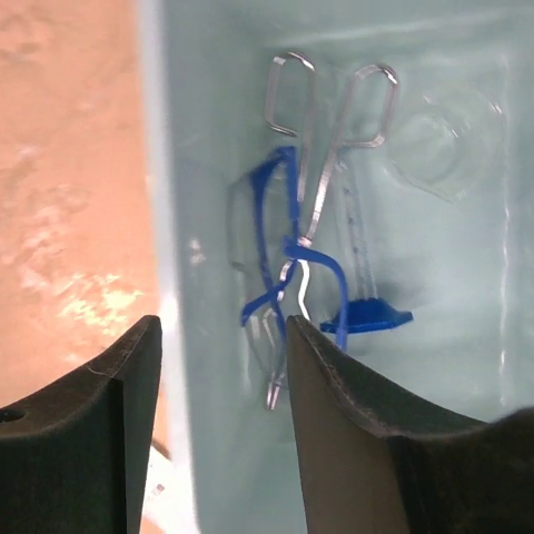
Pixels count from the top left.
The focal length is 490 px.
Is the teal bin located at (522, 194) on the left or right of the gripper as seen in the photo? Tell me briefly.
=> Right, I think.
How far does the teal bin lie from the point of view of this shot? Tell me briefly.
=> Approximately 30 cm.
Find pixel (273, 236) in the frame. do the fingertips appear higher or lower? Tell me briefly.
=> The fingertips are lower in the frame.
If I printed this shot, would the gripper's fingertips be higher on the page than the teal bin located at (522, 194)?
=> No.
